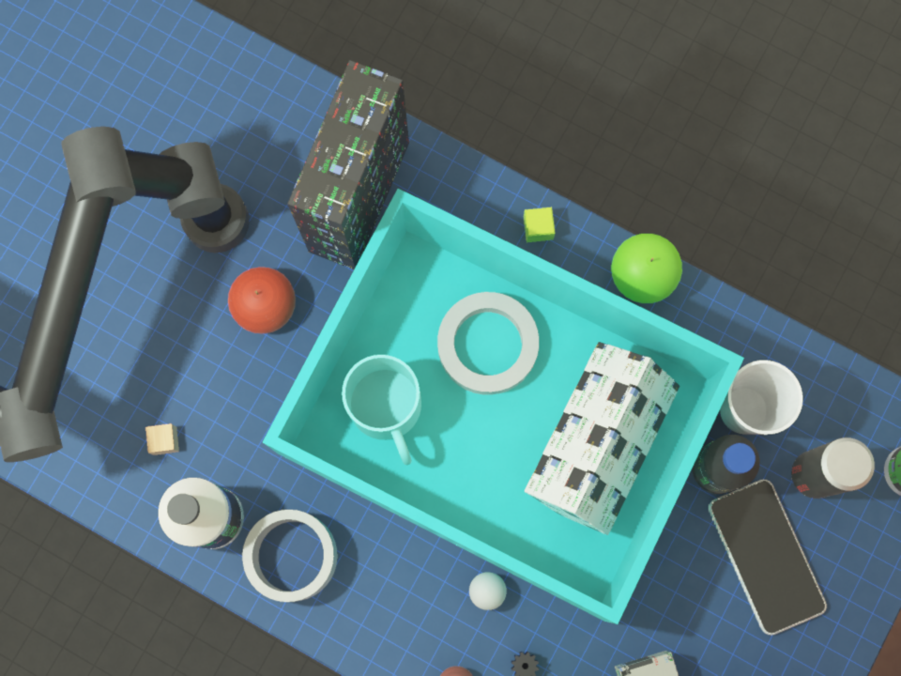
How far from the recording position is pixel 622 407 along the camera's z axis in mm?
1405

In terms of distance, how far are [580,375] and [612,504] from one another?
159 mm

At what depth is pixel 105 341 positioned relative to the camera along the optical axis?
1523mm

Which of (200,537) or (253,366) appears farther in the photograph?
(253,366)

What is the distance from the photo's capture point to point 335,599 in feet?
4.827

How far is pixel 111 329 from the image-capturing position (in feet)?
5.007

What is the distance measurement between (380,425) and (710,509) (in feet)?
1.218

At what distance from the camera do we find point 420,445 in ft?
4.915

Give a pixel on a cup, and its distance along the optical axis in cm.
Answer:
(762, 399), 150.5 cm

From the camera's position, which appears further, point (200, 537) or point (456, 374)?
point (456, 374)

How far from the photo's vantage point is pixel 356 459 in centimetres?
149.6

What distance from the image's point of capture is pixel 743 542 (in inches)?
57.98

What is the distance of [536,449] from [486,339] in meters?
0.134

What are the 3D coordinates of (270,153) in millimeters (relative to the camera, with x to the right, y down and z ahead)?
(-207, -212, 1562)

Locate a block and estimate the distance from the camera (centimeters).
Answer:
(162,439), 147.5 centimeters

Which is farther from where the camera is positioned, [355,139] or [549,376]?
[549,376]

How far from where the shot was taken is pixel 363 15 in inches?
93.04

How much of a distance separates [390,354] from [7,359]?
430 mm

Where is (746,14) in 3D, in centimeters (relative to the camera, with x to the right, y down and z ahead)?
(51.4, -56.2, 236.1)
